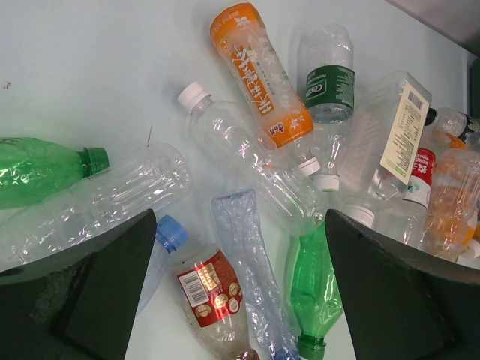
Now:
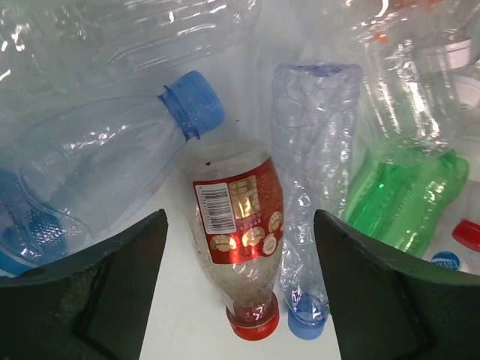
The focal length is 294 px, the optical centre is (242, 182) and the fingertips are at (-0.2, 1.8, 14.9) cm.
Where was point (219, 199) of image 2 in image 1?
[194, 282]
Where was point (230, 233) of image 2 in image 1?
[206, 302]
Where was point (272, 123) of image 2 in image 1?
[218, 231]
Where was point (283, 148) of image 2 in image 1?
[227, 243]
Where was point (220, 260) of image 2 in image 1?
[204, 323]
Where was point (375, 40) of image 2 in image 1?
[267, 168]
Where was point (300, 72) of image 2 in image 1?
[222, 201]
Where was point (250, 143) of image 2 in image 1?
[206, 245]
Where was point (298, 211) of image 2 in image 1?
[248, 279]
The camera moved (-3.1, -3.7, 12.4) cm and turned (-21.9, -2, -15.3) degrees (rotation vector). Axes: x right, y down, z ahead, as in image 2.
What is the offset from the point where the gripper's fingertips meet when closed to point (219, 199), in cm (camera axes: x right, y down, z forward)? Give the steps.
Same point in image 1: (194, 282)
Lens distortion: small
Without the rotation = (194, 282) rotated by (21.9, 2, 15.3) degrees = (198, 153)
Parallax in y = 153 - 199 = -46 px
Pixels from centre = 153 - 182 = -29 px
Depth = (focal length * move down - pixels from centre * move ahead) / parallax = (294 * (-3.7) - (-29) * 12.4) / (-46) = (-1087.8 - (-359.6)) / (-46) = -728.2 / (-46) = 15.8 cm
Right of the camera = (x - centre x) * depth / focal length = (219 - 242) * 15.8 / 294 = -1.2 cm
Down from the camera = (y - centre y) * depth / focal length = (199 - 182) * 15.8 / 294 = 0.9 cm
From the fingertips = (right, down, depth) - fingertips = (-1.2, 0.9, 15.8) - (-0.2, 1.8, 14.9) = (-1.0, -0.9, 0.9) cm
Between the fingers? maybe
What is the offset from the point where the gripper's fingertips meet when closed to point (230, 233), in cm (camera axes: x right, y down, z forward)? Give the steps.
Same point in image 1: (206, 302)
Lens distortion: small
Without the rotation = (206, 302) rotated by (21.9, 2, 15.3) degrees = (205, 173)
Parallax in y = 173 - 233 = -60 px
Pixels from centre = 173 - 182 = -9 px
Depth = (focal length * move down - pixels from centre * move ahead) / parallax = (294 * (-3.7) - (-9) * 12.4) / (-60) = (-1087.8 - (-111.6)) / (-60) = -976.2 / (-60) = 16.3 cm
Right of the camera = (x - centre x) * depth / focal length = (230 - 242) * 16.3 / 294 = -0.7 cm
Down from the camera = (y - centre y) * depth / focal length = (233 - 182) * 16.3 / 294 = 2.8 cm
From the fingertips = (right, down, depth) - fingertips = (-0.7, 2.8, 16.3) - (-0.2, 1.8, 14.9) = (-0.5, 1.0, 1.4) cm
Between the fingers? maybe
